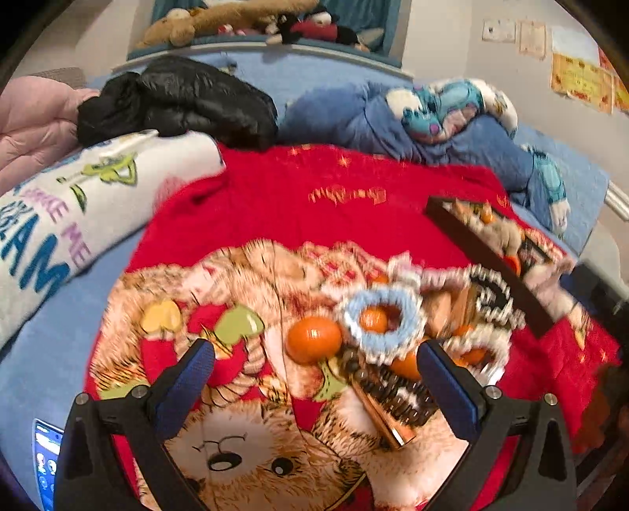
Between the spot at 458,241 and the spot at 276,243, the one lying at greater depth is the spot at 458,241.
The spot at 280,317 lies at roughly 19 centimetres from the camera.
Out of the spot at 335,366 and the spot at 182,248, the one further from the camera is the spot at 182,248.
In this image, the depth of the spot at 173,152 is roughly 29 centimetres.
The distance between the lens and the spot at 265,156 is 53 centimetres.
